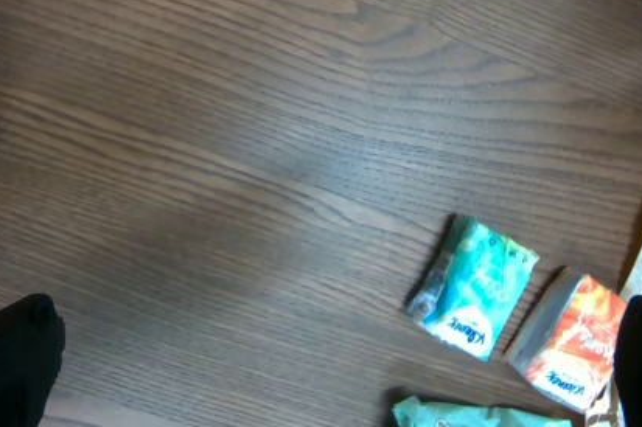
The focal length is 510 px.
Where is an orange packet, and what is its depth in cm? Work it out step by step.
Position in the image: (560, 351)
Endpoints: (541, 390), (609, 291)
Apparent size = √((609 - 541)² + (390 - 291)²) = 120 px
True size ≈ 7.5 cm
Depth = focal length × true size / apparent size = 510 × 7.5 / 120 = 31.9 cm
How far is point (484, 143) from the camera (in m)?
0.335
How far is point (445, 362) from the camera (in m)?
0.327
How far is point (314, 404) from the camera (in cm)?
31.5
